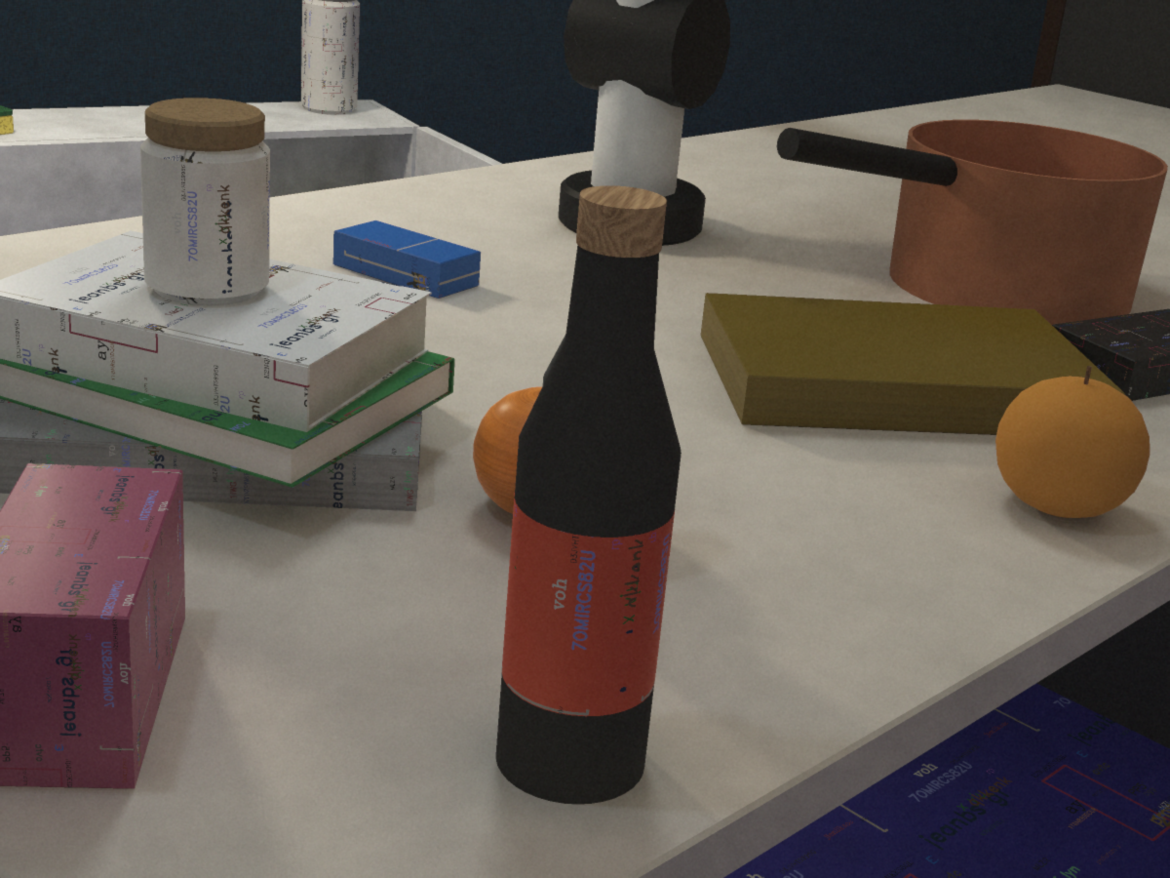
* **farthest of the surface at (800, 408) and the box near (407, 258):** The box near (407, 258).
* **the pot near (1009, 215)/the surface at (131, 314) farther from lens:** The pot near (1009, 215).
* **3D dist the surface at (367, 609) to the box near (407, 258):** 47 cm.
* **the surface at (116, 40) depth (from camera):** 350 cm.
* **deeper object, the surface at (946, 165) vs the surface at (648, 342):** The surface at (946, 165).
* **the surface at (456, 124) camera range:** 399 cm.
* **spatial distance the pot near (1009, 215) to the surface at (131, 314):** 67 cm.
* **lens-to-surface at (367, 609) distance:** 73 cm.
